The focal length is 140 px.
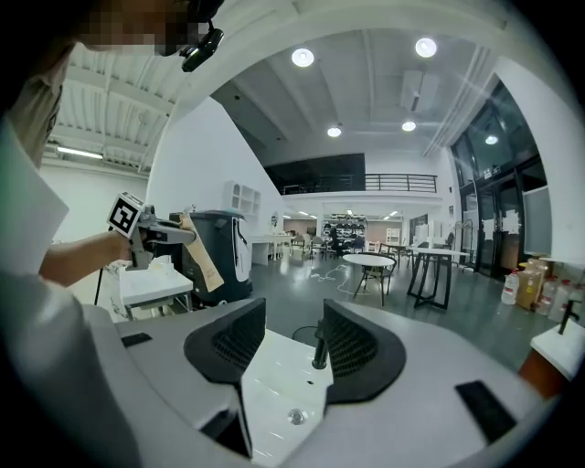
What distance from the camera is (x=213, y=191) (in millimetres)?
2504

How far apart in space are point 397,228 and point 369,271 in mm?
9546

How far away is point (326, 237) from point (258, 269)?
4.223 metres

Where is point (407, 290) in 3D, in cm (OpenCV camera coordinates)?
(194.3, 99.6, 190.4)

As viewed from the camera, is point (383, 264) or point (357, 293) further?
point (357, 293)

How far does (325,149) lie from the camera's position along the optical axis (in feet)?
20.814

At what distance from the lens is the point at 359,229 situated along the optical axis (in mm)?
5791

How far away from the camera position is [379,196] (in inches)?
206.22

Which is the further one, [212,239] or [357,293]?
[357,293]

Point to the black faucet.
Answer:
(320, 348)

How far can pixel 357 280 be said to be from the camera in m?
2.555

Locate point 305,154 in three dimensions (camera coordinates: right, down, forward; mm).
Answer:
(569, -4156, 6780)

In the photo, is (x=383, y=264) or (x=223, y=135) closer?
(x=383, y=264)

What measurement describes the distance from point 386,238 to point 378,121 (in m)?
7.654

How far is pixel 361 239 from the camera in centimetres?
550.8

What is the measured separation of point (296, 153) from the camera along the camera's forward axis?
6.962 metres

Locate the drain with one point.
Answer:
[294, 418]

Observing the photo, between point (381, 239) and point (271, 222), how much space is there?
8.775m

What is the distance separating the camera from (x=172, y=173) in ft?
5.377
